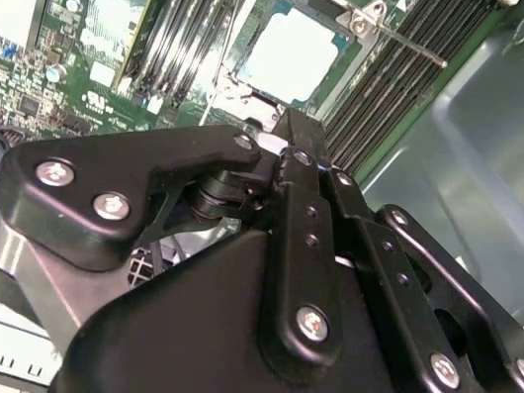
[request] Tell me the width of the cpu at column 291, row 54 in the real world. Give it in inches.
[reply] 1.7 in
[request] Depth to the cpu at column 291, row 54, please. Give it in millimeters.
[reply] 225 mm
